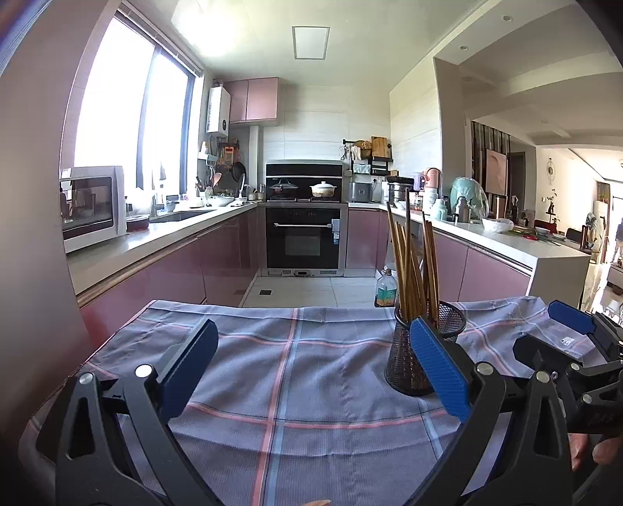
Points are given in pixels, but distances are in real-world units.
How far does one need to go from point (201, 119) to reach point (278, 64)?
99.7 cm

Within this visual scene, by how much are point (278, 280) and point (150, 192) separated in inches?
62.02

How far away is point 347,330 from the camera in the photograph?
0.383 meters

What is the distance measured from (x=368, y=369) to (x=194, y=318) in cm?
29.9

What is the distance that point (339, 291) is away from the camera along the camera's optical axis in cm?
223.8

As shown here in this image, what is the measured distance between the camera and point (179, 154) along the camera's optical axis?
1.939 m

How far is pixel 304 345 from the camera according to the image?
0.338 metres

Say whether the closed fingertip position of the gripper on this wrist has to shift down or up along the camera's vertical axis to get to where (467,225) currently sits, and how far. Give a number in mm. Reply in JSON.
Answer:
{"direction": "up", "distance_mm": 185}

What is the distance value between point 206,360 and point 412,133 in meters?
2.617

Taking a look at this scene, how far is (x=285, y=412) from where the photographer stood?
8.60 inches

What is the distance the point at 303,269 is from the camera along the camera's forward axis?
101.21 inches

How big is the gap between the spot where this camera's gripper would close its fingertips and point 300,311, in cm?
30.6

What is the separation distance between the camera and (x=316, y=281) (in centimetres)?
245.6

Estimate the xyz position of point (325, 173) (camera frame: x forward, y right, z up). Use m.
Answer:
(2.702, 0.137, 0.923)

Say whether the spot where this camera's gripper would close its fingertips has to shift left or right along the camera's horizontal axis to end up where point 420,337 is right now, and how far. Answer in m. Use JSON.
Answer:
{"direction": "right", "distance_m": 0.050}

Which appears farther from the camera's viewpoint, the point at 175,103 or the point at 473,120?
the point at 473,120

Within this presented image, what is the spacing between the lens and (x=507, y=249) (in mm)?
677

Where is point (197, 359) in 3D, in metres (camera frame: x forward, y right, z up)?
(0.085, -0.049, -0.046)

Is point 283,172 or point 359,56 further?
point 283,172

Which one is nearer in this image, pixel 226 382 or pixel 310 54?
pixel 226 382

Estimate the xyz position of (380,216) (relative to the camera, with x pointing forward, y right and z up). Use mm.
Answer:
(2410, 691, 367)

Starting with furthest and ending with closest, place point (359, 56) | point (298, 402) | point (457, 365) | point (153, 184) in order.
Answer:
point (359, 56)
point (153, 184)
point (298, 402)
point (457, 365)

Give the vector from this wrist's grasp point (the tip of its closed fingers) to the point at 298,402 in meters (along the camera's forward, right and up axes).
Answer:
(0.105, -0.018, -0.137)

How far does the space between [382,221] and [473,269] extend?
148.8 cm

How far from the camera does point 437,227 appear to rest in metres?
1.244

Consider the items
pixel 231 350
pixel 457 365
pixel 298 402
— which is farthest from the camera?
pixel 231 350

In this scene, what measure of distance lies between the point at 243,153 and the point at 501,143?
4.033m
